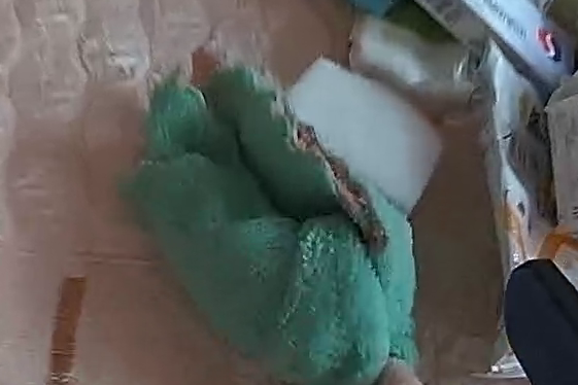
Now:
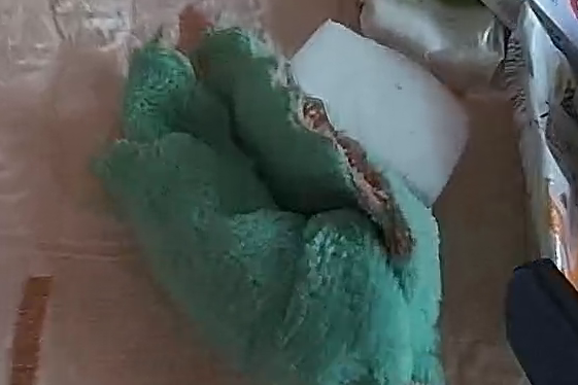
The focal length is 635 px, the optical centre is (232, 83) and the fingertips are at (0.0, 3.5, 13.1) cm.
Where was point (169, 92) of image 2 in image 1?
[186, 121]
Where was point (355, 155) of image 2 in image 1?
[340, 170]
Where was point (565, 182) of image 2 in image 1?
[523, 193]
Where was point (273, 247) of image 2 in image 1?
[274, 245]
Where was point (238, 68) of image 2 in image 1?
[243, 100]
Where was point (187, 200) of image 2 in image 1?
[201, 211]
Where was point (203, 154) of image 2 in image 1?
[214, 172]
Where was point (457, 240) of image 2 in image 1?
[430, 242]
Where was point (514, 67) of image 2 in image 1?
[480, 96]
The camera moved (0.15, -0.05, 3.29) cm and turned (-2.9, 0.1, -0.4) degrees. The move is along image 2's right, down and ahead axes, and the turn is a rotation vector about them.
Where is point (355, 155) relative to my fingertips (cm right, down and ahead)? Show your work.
Same point in image 1: (340, 170)
Lens distortion: too large to triangulate
Depth ≈ 13.8 cm
Right of the camera = (x − centre x) × depth / focal length = (355 − 232) × 13.8 / 635 = 2.7 cm
Down from the camera = (y − centre y) × depth / focal length = (155 − 83) × 13.8 / 635 = 1.6 cm
From the fingertips = (right, down, depth) − fingertips = (2.7, 1.6, 13.8) − (0.0, 3.5, 13.1) = (2.7, -1.9, 0.7) cm
Between the fingers? maybe
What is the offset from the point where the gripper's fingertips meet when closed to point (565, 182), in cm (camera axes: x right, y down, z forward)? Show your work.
Same point in image 1: (523, 193)
Lens distortion: too large to triangulate
Depth ≈ 15.7 cm
Right of the camera ≈ 9.2 cm
Down from the camera ≈ 2.8 cm
From the fingertips = (right, down, depth) − fingertips = (9.2, 2.8, 15.7) − (0.0, 3.5, 13.1) = (9.2, -0.7, 2.6) cm
Between the fingers? no
